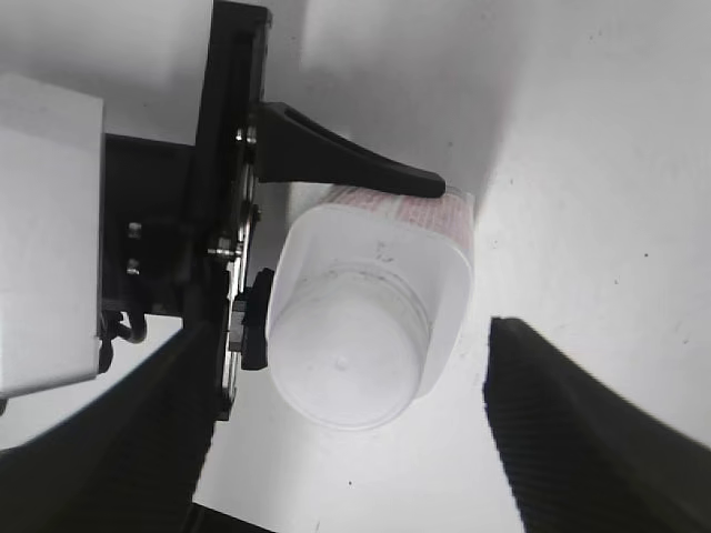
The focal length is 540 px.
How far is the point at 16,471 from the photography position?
0.222 ft

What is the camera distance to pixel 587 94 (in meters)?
0.21

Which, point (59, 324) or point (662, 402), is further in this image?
point (662, 402)

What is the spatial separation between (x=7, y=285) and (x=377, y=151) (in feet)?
0.49

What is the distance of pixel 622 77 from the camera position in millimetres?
201

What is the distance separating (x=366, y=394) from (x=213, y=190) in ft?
0.28

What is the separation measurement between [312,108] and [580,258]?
12.9 centimetres

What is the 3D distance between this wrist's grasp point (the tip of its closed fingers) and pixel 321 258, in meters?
0.04

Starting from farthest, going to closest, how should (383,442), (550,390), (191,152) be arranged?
(383,442) → (191,152) → (550,390)

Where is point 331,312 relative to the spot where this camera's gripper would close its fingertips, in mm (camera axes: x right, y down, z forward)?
(-5, -10, 7)

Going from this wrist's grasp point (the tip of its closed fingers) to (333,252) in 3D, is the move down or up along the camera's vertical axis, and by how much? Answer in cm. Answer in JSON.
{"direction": "up", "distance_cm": 2.4}

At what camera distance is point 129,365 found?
0.29 metres

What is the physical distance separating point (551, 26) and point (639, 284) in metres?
0.11

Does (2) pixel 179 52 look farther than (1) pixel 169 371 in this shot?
Yes

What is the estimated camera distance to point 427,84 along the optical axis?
217 millimetres

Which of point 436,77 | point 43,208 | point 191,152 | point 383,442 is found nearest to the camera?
point 43,208

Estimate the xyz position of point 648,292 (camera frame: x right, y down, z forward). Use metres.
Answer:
(0.120, 0.019, 0.227)

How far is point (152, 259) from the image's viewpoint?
0.16 m

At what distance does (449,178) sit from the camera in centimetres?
22.9

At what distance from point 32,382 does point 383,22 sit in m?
0.17

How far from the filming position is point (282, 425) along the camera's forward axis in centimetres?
29.2

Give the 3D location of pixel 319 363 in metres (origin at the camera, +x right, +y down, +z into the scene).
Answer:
(-0.009, 0.028, 0.130)

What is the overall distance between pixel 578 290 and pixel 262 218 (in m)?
0.14

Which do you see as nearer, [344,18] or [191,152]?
[191,152]

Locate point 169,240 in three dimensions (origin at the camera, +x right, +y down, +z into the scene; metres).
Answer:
(-0.056, -0.002, 0.163)

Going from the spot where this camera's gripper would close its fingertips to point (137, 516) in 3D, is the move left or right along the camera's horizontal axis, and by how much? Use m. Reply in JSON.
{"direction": "left", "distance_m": 0.031}

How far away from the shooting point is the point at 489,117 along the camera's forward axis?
8.53 inches
